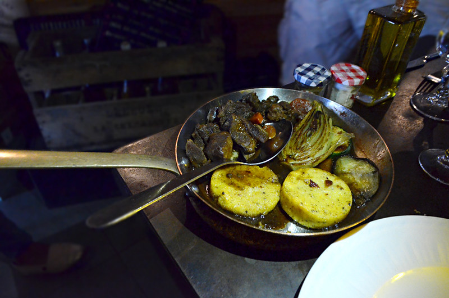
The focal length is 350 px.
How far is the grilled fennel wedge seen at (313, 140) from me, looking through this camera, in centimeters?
41.9
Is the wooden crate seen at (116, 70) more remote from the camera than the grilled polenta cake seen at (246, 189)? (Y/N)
Y.
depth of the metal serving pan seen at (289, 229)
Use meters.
0.351
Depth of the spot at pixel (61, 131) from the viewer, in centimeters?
89.0
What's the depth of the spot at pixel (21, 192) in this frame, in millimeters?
870
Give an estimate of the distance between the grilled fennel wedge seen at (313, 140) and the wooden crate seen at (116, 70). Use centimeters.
58.8
